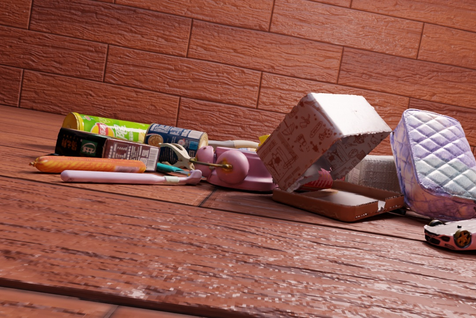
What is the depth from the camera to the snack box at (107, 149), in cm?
62.1
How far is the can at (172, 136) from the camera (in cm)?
80.7
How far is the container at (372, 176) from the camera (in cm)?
74.4
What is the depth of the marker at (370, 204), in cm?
66.1
